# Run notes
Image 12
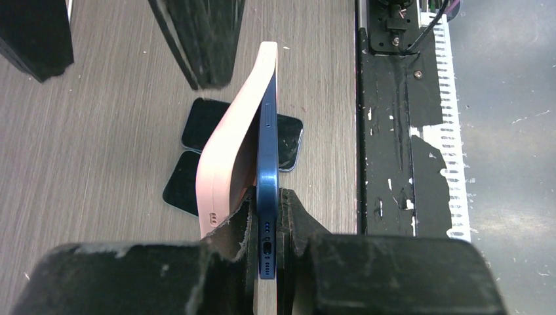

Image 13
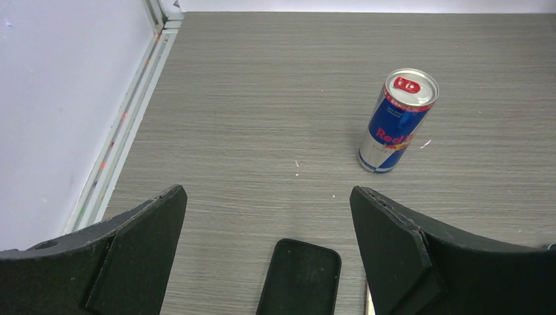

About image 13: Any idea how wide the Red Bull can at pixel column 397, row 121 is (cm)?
4.8
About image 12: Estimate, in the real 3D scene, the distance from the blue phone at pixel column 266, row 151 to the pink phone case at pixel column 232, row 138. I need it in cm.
1.3
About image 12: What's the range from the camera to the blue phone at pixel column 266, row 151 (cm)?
10.7
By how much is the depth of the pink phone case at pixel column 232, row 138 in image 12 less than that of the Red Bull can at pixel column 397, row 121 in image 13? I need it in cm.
18.5
